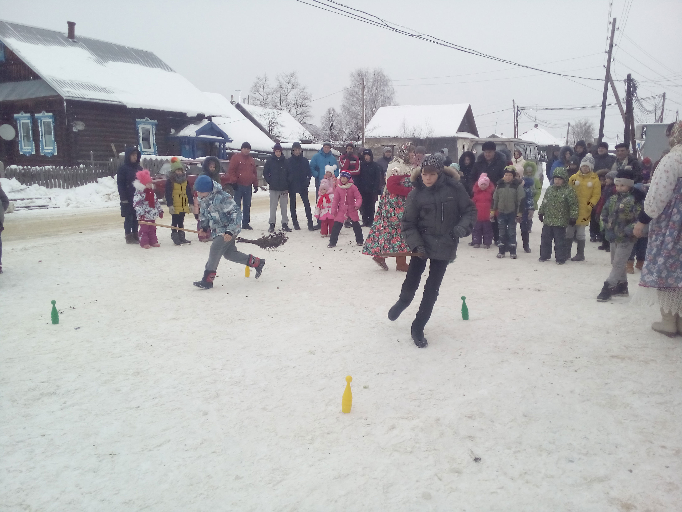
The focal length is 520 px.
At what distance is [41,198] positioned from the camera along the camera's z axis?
707 inches

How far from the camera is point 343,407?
3600mm

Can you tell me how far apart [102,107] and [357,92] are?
4367 centimetres

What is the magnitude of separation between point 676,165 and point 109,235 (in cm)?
1062

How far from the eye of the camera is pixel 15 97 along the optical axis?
2655 cm

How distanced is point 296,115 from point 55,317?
216ft

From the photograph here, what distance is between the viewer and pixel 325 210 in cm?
1113

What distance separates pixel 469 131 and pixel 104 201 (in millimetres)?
40616

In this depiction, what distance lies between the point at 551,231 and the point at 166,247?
279 inches

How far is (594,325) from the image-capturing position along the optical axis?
5.23 m

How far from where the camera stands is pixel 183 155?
32000 millimetres

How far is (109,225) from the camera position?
1316 cm

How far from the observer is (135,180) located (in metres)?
9.88

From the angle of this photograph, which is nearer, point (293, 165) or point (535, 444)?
point (535, 444)

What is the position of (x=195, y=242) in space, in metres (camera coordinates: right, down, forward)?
(-3.05, -0.29, 10.84)

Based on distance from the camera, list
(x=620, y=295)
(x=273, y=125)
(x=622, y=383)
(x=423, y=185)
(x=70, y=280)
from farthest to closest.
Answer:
1. (x=273, y=125)
2. (x=70, y=280)
3. (x=620, y=295)
4. (x=423, y=185)
5. (x=622, y=383)

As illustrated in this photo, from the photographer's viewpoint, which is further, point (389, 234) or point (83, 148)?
point (83, 148)

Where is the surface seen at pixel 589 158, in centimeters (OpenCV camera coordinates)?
(428, -168, 892)

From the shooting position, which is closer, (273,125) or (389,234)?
(389,234)

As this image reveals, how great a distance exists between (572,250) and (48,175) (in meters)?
19.5

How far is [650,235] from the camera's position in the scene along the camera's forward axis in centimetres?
471

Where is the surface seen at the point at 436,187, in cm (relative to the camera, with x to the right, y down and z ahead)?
(85, -61, 464)

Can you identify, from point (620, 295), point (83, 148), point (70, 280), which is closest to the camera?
point (620, 295)
